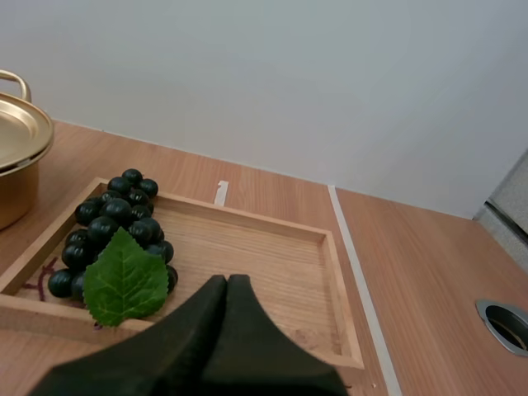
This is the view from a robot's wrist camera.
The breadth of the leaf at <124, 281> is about 2.1 inches.
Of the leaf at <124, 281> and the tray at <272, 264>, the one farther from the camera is the tray.
